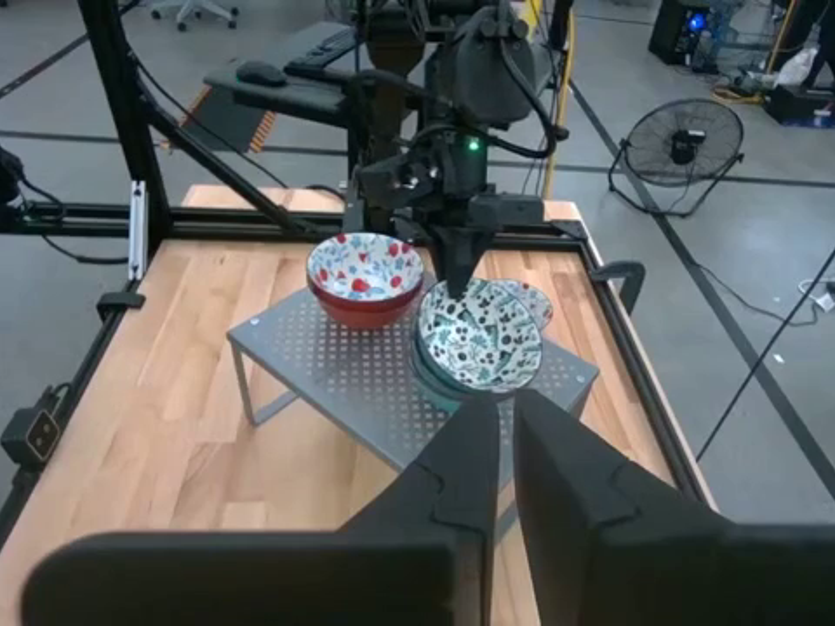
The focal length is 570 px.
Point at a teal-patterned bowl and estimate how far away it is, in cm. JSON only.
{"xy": [480, 331], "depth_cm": 50.5}
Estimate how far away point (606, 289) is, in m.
0.93
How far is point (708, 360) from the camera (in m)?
2.07
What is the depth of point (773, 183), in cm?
327.7
